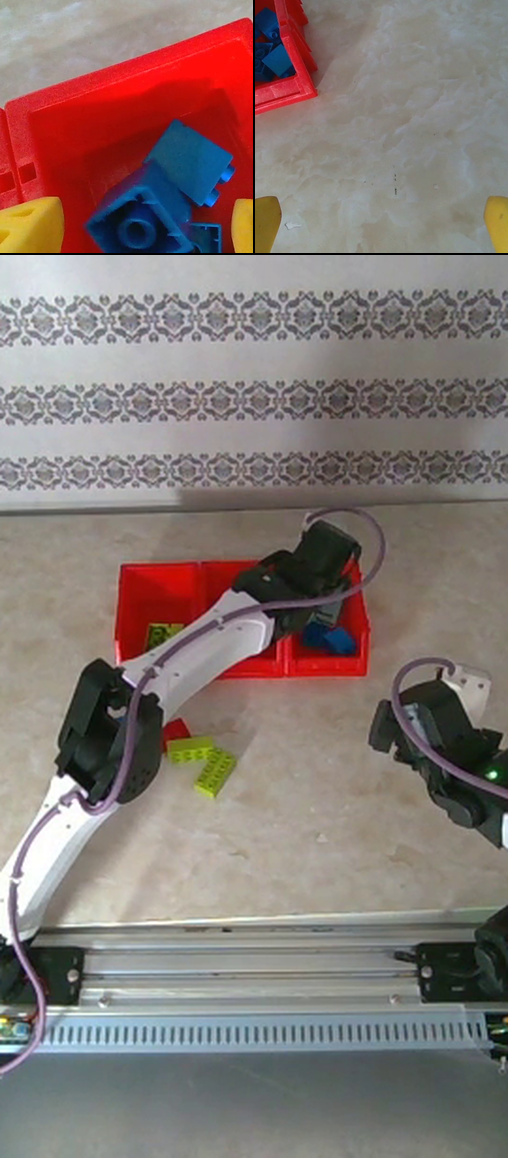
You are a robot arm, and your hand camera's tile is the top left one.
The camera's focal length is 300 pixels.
Prompt: how far is the blue brick at x=135, y=231 off the gripper line vertically in the hand cam
A rough figure will do.
Response: In the wrist camera image, the vertical offset of the blue brick at x=135, y=231 from the gripper's pointing line is 36 mm down.

Prompt: Lateral shift needed to align the end effector with the blue brick at x=135, y=231? A rough figure will do.
Response: For the fingers to line up with the blue brick at x=135, y=231, the hand should shift 5 mm left.

Prompt: What is the depth gap between the gripper fingertips and the blue brick at x=135, y=231, along the approach direction only? A rough figure will do.
Response: In the gripper's forward direction, the gap from the tips to the blue brick at x=135, y=231 measures 24 mm.

